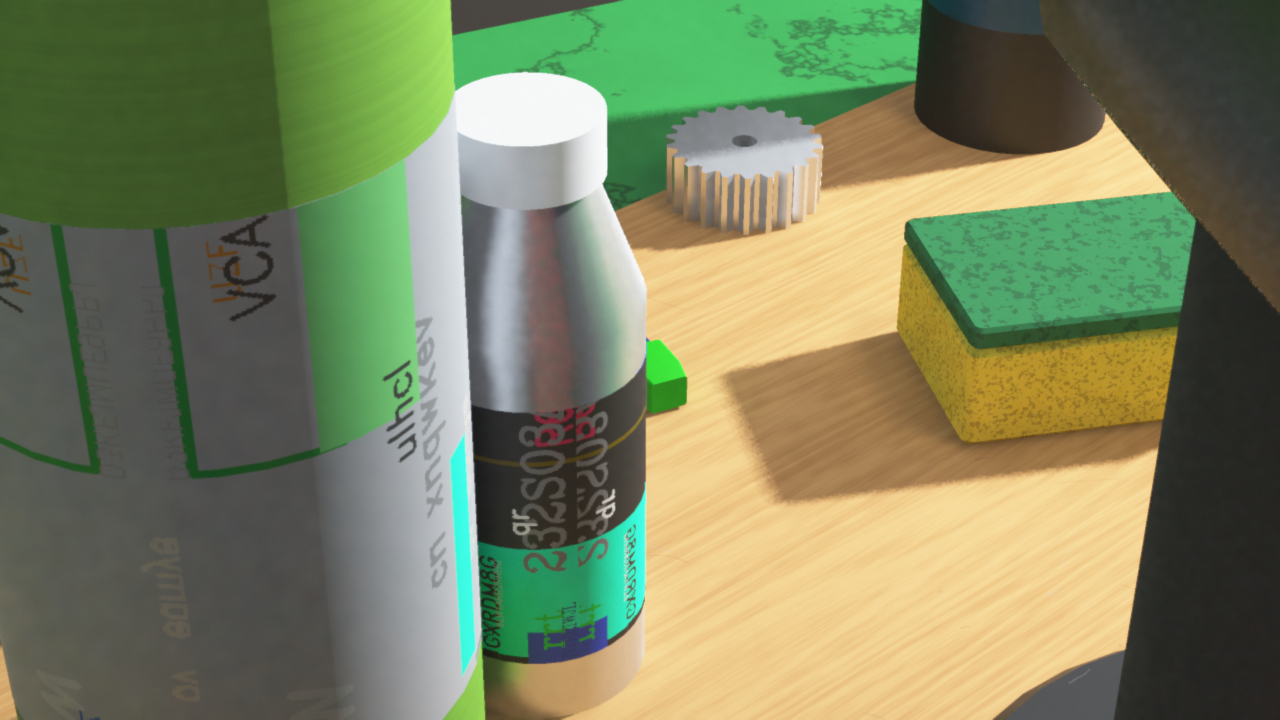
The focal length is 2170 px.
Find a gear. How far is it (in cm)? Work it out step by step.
Location: (743, 169)
Endpoints: (666, 170), (821, 170)
Span in pixels = 821 - 666 = 155 px
Real span ≈ 4.5 cm
Depth = focal length · real span / span in pixels = 2170 · 4.5 / 155 = 63.0 cm
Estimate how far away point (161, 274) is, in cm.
31.7
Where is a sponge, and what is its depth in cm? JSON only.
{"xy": [1047, 312], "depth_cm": 52.2}
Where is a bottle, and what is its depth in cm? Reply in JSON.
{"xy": [552, 397], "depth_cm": 40.9}
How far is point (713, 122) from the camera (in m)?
0.641
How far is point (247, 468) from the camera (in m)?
0.339
